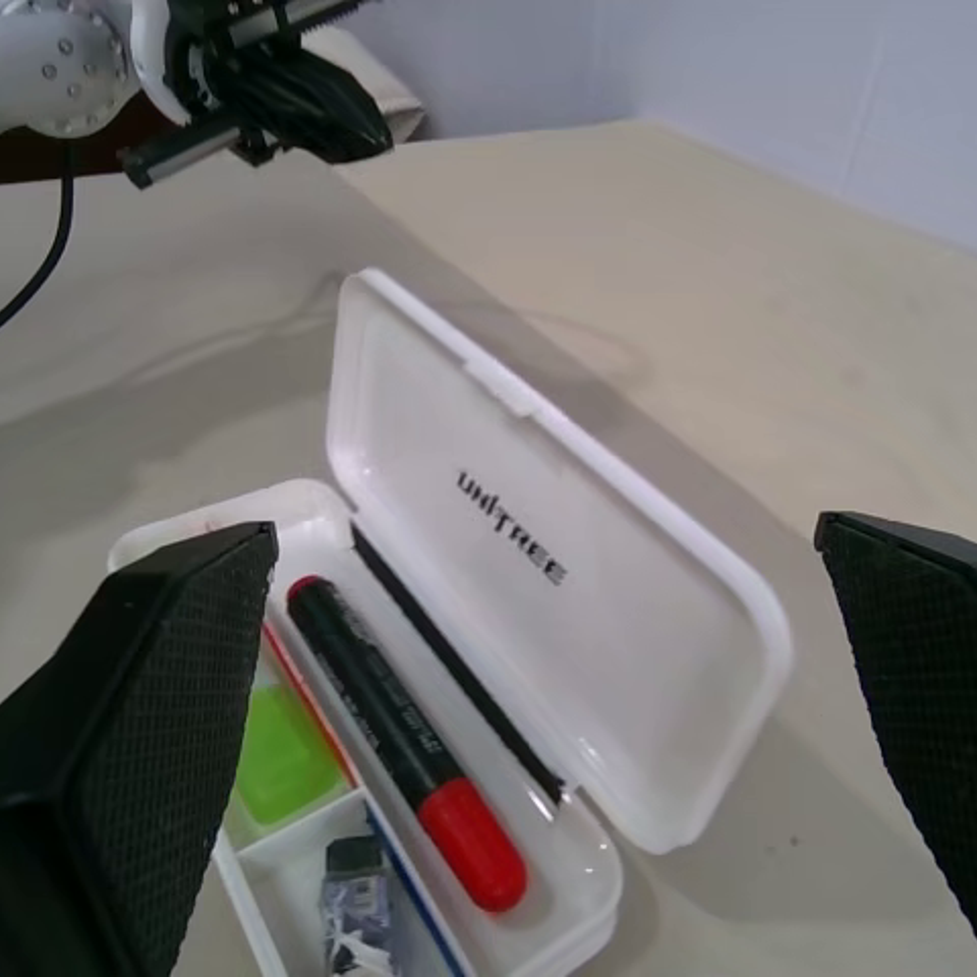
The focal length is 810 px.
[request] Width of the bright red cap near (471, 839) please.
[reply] 1.7cm
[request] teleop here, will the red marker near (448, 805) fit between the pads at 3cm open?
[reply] yep
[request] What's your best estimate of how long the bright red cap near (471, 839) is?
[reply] 3.7cm
